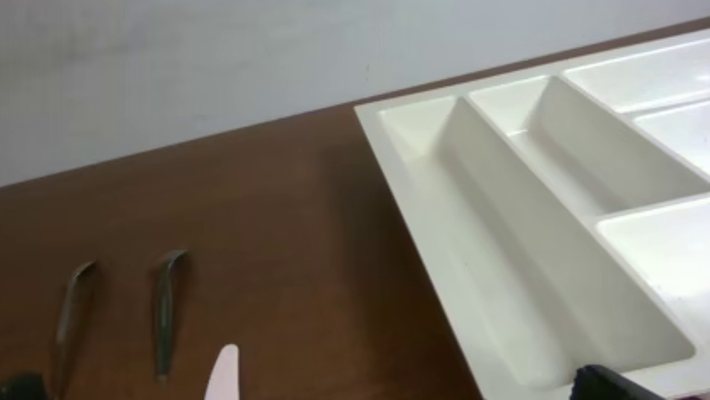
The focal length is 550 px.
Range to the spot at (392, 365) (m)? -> Roughly 0.308 metres from the viewpoint.
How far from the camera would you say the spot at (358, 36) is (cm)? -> Somewhere near 58.8 centimetres.
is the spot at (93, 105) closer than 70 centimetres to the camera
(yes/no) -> yes
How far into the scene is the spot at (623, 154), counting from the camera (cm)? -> It's roughly 39.2 centimetres from the lens.
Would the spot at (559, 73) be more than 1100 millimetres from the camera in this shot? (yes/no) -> no
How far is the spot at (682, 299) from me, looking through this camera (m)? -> 0.318 metres.
